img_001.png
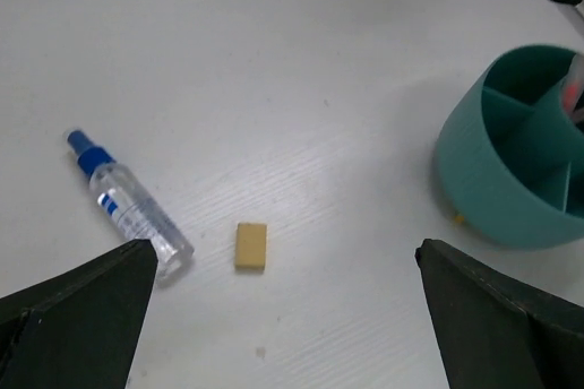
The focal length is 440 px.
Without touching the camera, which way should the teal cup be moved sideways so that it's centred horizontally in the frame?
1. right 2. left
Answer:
2
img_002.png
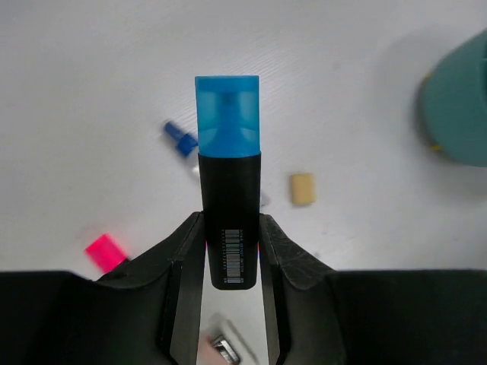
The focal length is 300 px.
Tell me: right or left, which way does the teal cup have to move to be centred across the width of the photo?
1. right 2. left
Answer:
2
